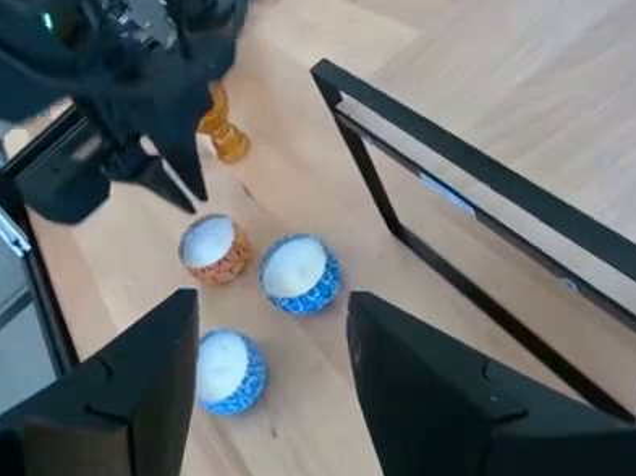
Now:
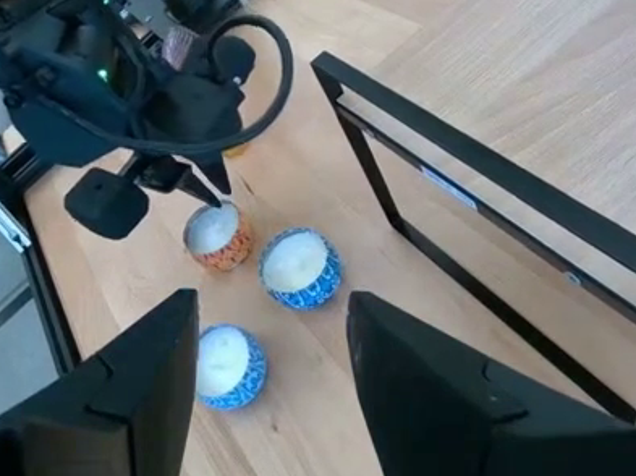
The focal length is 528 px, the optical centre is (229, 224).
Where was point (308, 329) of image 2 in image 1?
[307, 335]
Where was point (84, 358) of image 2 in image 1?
[83, 360]
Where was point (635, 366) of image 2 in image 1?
[632, 372]
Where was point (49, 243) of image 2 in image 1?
[49, 249]
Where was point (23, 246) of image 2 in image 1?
[22, 251]
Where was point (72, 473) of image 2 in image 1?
on the gripper
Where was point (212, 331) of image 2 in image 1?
[212, 335]
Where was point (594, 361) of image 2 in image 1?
[593, 367]
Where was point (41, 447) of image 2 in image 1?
on the gripper
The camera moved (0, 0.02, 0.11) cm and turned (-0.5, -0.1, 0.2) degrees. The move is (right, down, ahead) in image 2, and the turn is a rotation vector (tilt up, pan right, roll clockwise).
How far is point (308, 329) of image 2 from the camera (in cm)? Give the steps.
Same point in image 1: (307, 335)
Lens distortion: small
Without the rotation = (307, 335) rotated by (0.5, 0.1, -0.2) degrees = (308, 330)
Shift in y = 330 - 329 = 1 px, too small to triangulate
Depth by eye ≈ 41.1 cm
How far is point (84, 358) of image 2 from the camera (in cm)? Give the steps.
Same point in image 1: (83, 360)
Lens distortion: small
Without the rotation = (83, 360) rotated by (0.5, 0.1, -0.2) degrees = (85, 356)
Shift in y = 356 - 358 = -2 px, too small to triangulate
Depth by eye ≈ 51.5 cm
